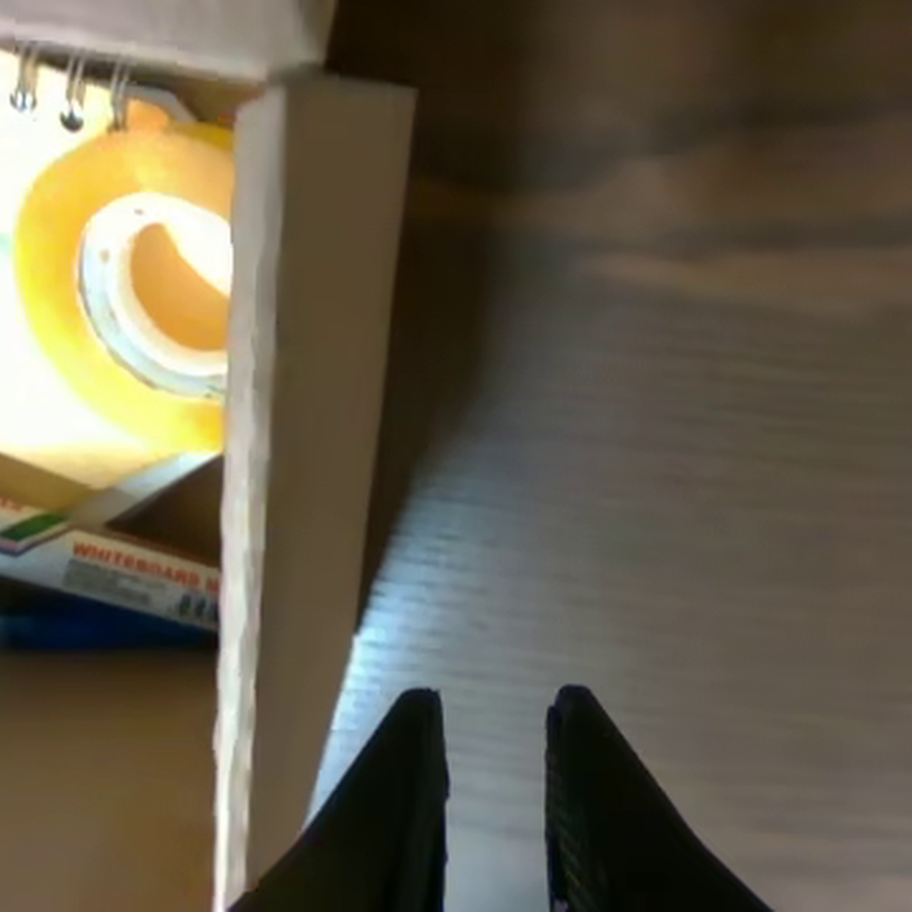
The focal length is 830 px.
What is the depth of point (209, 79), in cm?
15.3
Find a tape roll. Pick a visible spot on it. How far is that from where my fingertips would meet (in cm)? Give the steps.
Where the fingertips would meet: at (492, 754), depth ≈ 9.5 cm
Tape roll: at (122, 239), depth ≈ 16.3 cm
Forward = object depth - fingertip depth = 16.3 - 9.5 = 6.8 cm
Right of the fingertips ≈ -7.4 cm
Down from the fingertips ≈ -7.7 cm
Total distance = √(forward² + right² + down²) = √(6.8² + (-7.4)² + (-7.7)²) = 12.7 cm
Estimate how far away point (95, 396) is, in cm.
17.3
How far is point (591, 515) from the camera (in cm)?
19.3
